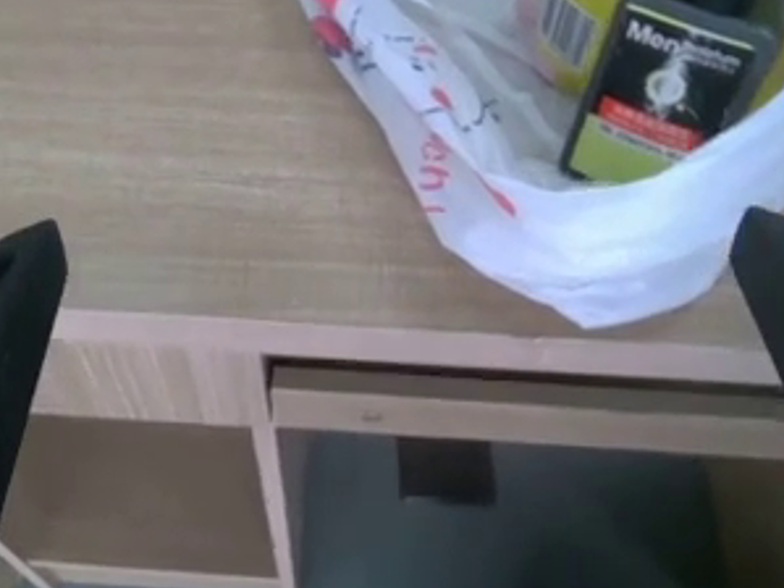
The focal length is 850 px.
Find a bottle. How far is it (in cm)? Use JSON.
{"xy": [701, 24], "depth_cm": 32.1}
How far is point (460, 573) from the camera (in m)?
1.014
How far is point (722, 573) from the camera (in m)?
1.019
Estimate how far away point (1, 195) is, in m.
0.396
